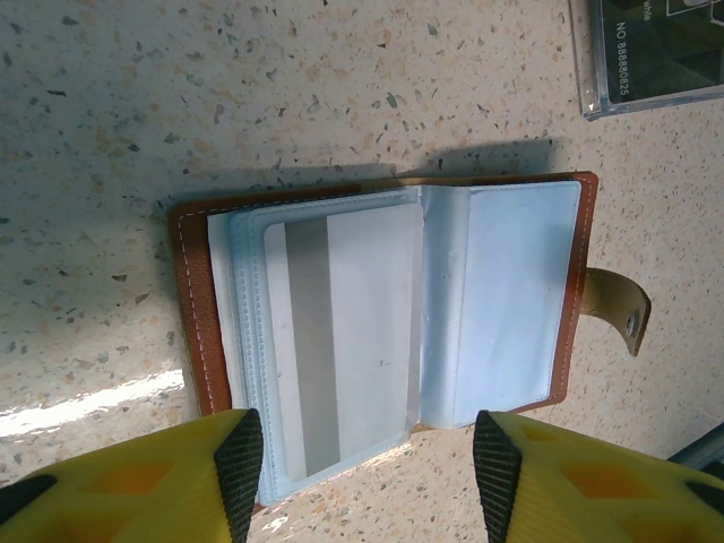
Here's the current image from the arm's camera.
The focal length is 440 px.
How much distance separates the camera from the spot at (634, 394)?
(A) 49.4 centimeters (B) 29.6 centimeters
(B) 29.6 centimeters
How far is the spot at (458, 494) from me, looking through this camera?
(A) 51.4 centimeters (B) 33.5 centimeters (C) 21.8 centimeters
(C) 21.8 centimeters
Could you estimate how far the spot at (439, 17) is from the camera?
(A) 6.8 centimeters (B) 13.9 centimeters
(B) 13.9 centimeters
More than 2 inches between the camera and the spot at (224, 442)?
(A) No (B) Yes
(B) Yes
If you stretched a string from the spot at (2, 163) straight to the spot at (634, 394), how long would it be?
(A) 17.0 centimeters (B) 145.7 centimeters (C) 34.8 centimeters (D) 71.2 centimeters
(C) 34.8 centimeters
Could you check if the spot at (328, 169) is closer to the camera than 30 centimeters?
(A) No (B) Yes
(B) Yes
